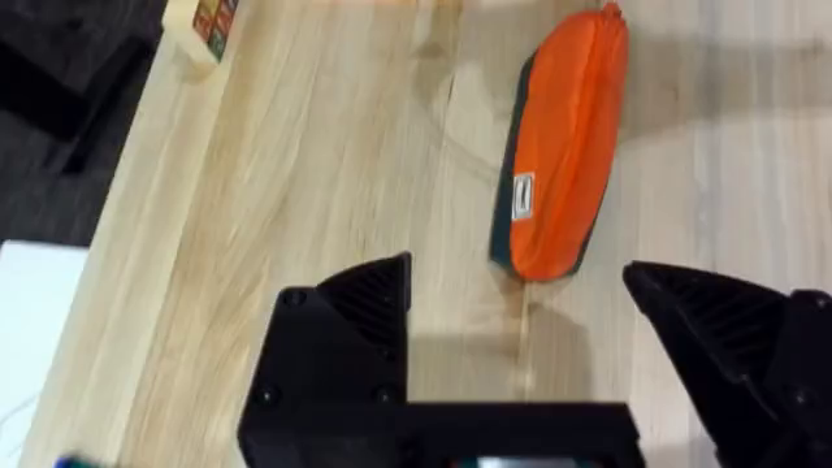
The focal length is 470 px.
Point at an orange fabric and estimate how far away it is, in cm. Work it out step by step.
Pixel: (567, 134)
Endpoints: (518, 132), (613, 147)
Span in pixels = sqrt((613 - 518)^2 + (147 - 132)^2) = 96 px
Actual span: about 7.7 cm
Depth = focal length * actual span / span in pixels = 470 * 7.7 / 96 = 37.7 cm
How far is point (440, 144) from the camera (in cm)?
44.8
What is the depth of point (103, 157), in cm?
142.1
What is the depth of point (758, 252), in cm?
40.1
